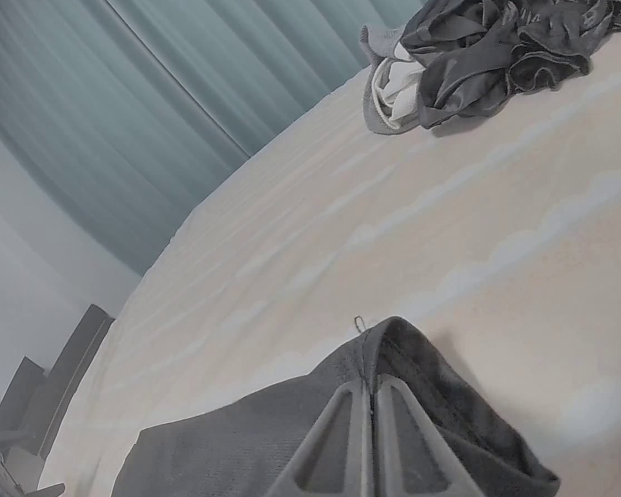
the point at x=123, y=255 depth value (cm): 230
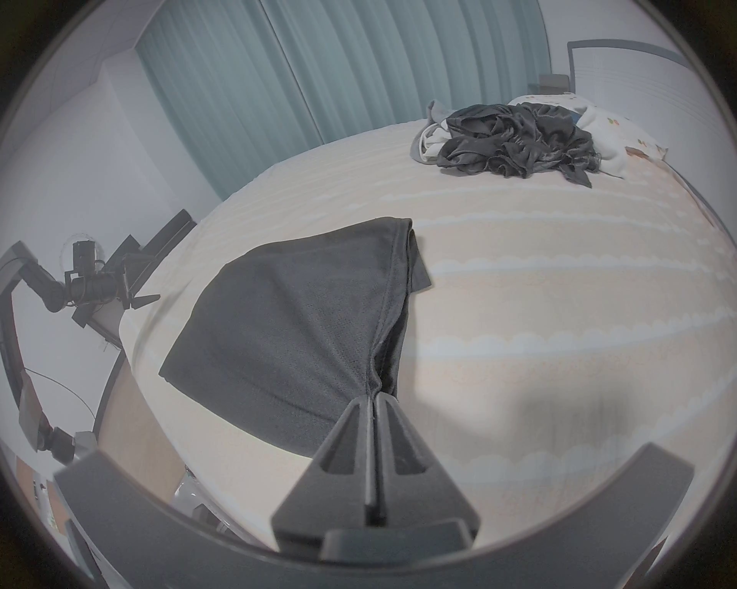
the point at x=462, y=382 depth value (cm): 11
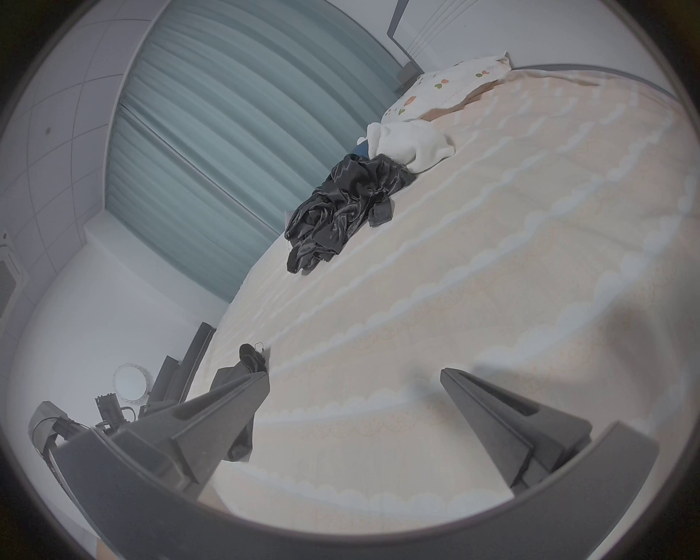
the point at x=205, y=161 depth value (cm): 125
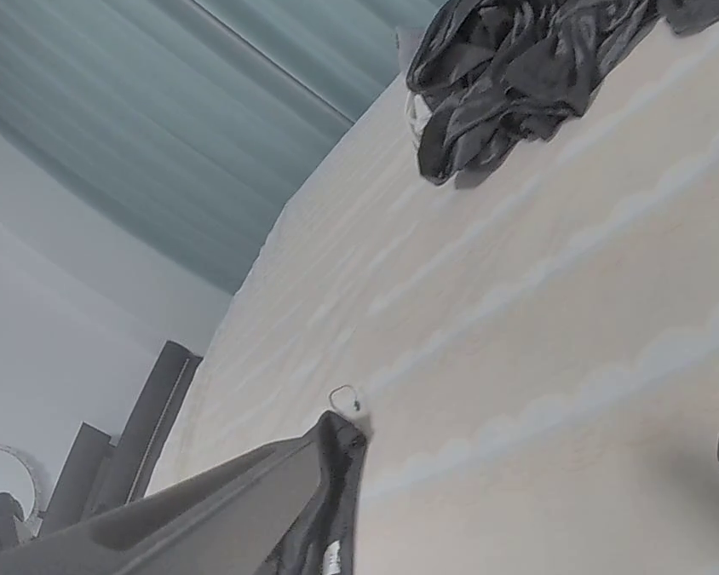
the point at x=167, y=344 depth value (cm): 271
